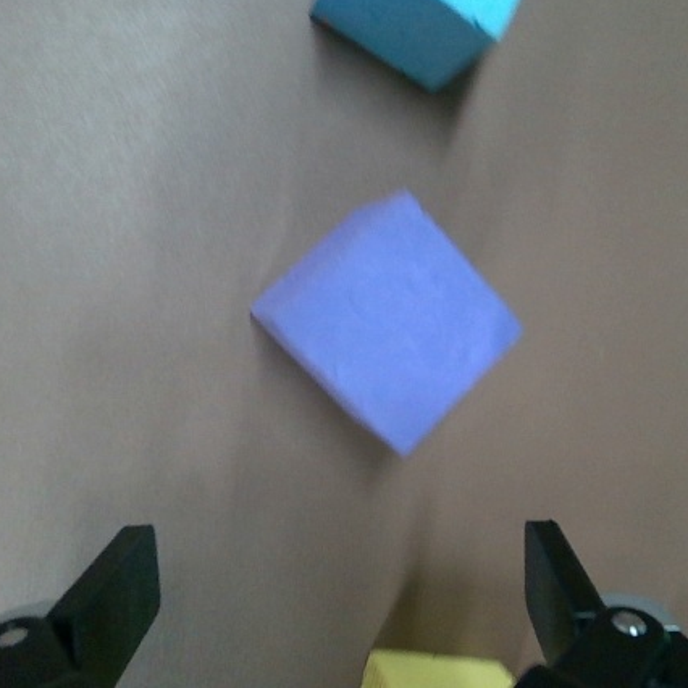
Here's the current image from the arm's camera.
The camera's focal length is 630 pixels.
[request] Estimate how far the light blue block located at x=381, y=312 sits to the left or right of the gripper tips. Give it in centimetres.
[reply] 1.1 centimetres right
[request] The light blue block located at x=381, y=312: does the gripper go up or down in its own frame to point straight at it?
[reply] Up
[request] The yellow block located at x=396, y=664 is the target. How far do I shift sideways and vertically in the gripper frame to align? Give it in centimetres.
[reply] 1.7 centimetres right and 9.6 centimetres down
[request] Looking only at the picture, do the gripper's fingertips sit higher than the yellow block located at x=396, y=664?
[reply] Yep
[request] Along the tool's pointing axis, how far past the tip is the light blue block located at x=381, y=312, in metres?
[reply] 0.038 metres
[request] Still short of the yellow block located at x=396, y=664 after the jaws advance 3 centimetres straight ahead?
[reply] Yep
